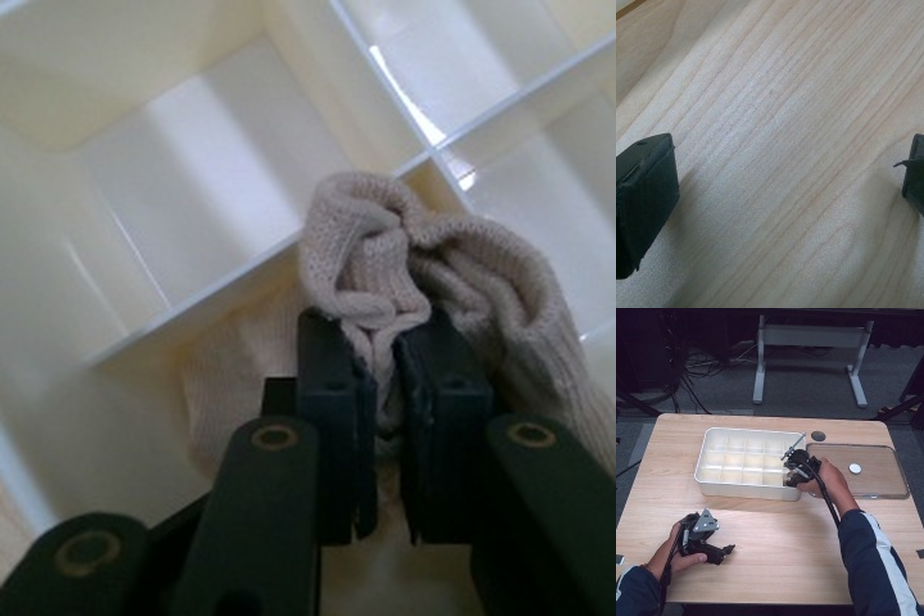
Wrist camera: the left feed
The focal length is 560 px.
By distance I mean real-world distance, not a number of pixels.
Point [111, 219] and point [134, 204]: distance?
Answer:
7 mm
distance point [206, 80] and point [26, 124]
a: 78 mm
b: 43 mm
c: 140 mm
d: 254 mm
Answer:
b
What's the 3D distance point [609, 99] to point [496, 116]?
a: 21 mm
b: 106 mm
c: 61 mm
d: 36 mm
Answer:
c
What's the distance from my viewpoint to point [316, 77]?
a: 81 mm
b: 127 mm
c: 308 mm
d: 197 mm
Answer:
b
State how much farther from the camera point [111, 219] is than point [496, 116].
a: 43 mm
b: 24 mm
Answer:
a
